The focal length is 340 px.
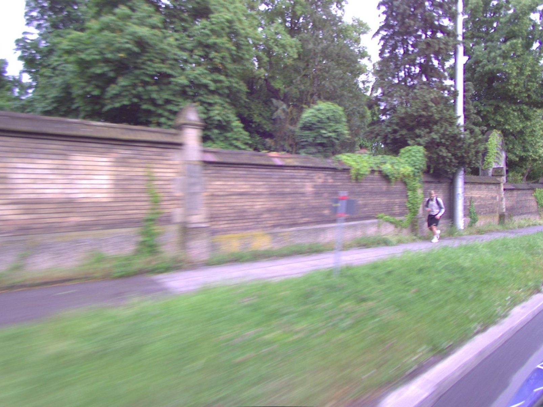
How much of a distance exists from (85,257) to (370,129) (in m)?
13.1

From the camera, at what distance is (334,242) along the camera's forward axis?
928 centimetres

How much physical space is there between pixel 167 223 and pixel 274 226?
8.94 feet

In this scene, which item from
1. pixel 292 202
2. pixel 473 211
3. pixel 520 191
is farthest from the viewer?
pixel 520 191

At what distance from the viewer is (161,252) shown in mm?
6564

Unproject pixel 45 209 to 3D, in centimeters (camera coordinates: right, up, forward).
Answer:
(-366, -9, 552)

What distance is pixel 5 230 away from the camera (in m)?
5.22

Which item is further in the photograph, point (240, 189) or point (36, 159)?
point (240, 189)

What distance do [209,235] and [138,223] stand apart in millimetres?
1365

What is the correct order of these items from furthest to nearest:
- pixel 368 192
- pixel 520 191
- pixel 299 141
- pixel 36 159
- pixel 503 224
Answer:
pixel 520 191 → pixel 503 224 → pixel 368 192 → pixel 299 141 → pixel 36 159

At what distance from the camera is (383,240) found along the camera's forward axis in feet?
33.7

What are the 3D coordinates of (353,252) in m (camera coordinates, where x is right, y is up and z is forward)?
(2.11, -1.20, 8.62)

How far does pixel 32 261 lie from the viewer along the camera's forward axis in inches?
213

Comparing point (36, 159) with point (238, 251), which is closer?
point (36, 159)

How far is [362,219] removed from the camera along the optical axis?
10.5 meters

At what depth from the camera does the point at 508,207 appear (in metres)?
18.3

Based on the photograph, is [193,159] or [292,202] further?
[292,202]

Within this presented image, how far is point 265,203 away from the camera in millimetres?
8208

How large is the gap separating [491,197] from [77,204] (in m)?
18.2

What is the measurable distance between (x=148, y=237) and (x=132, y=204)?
68 centimetres

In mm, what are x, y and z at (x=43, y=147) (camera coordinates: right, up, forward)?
(-3672, 863, 5480)

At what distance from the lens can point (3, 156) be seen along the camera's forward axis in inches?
204

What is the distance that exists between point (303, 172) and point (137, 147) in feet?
13.9
